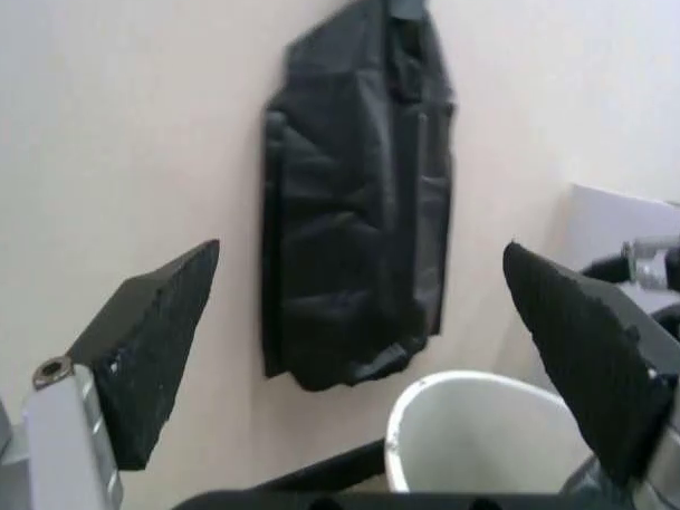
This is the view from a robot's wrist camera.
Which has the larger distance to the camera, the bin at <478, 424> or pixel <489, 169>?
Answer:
Pixel <489, 169>.
